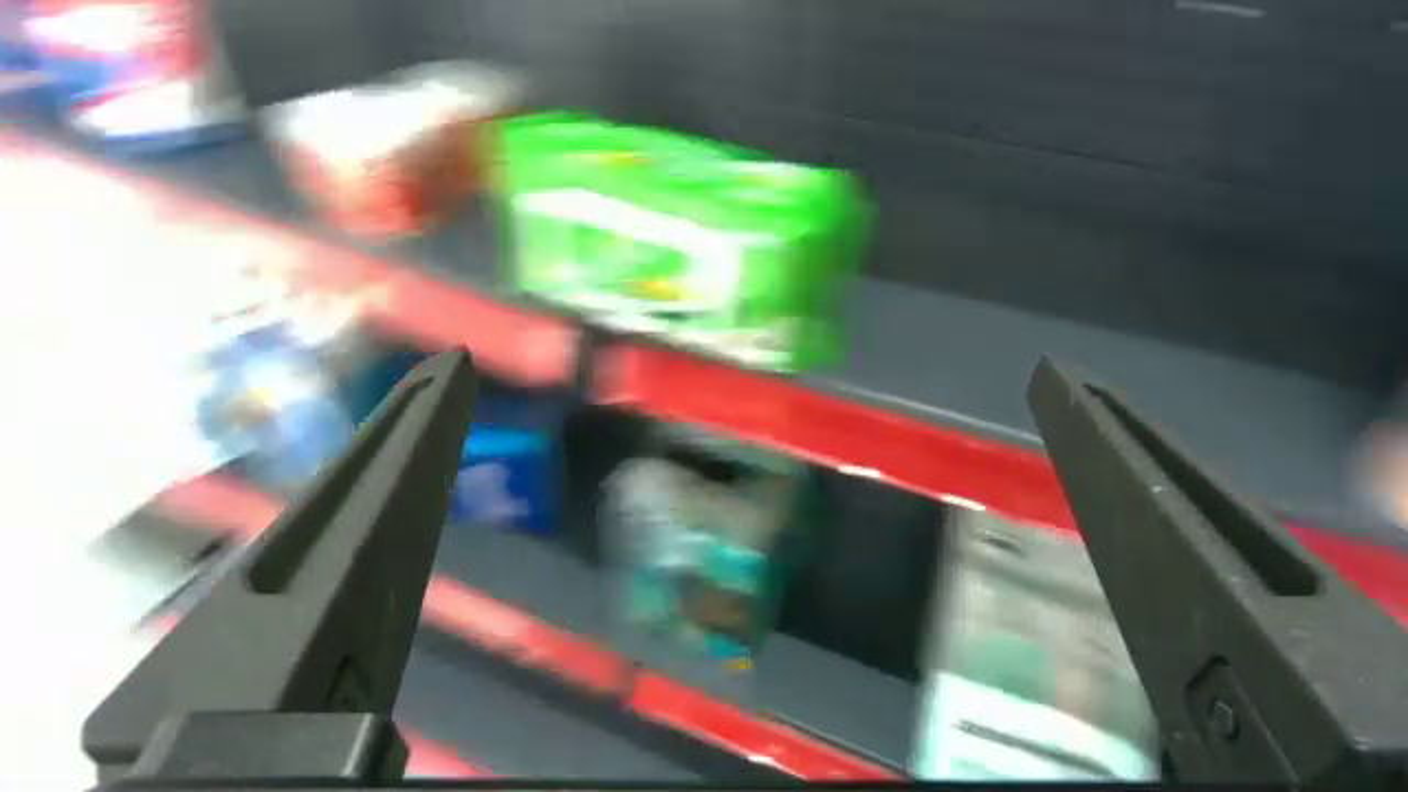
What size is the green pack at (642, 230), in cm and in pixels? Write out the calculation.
Physical size ≈ 19.8 cm
Edge pixels: (509, 199), (847, 280)
Size in the image = sqrt((847 - 509)^2 + (280 - 199)^2) = 348 px
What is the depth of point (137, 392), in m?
0.914
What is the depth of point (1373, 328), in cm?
48.1
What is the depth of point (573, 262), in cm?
41.8
